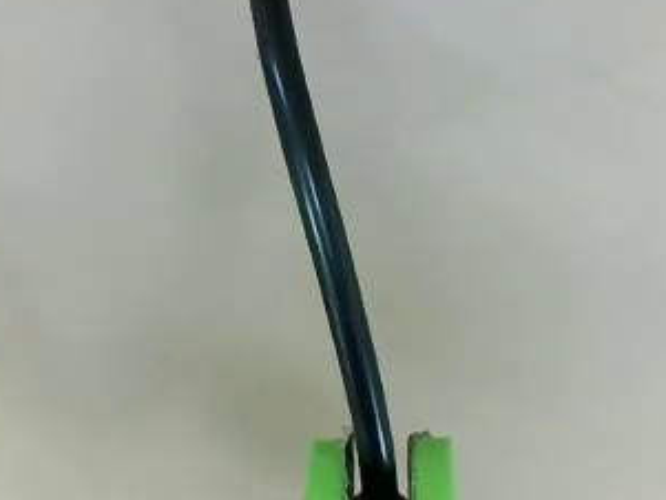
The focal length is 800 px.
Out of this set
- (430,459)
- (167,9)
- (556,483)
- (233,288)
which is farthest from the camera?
(556,483)

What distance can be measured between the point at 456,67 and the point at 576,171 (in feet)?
0.170

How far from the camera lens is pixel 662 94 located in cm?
24.5

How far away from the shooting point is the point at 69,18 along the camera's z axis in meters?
0.232

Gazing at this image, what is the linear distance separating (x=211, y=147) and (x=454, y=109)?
7.6 centimetres

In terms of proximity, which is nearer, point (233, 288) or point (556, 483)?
point (233, 288)

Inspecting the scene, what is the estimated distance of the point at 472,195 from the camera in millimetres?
251

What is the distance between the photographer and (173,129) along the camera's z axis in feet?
0.796

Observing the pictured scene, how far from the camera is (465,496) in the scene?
0.278 metres

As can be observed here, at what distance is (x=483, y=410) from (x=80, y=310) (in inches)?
5.54

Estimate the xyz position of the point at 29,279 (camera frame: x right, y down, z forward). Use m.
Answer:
(-0.100, 0.009, 0.252)

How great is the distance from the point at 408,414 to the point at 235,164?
0.336 feet

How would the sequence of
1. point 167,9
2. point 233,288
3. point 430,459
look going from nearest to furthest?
point 430,459, point 167,9, point 233,288

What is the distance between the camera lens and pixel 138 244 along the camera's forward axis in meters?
0.251

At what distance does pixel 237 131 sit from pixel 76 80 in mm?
54

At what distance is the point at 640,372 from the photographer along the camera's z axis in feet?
0.884

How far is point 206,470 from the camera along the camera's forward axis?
271 mm

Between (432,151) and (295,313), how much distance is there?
0.068 meters

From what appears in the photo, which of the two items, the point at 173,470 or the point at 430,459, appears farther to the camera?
the point at 173,470

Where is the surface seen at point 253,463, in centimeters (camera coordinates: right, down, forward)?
(-2.8, 7.4, 27.1)

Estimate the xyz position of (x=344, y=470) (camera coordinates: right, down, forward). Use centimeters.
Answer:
(0.2, 3.8, 13.6)

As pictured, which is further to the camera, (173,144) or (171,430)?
(171,430)

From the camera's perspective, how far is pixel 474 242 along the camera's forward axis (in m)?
0.255
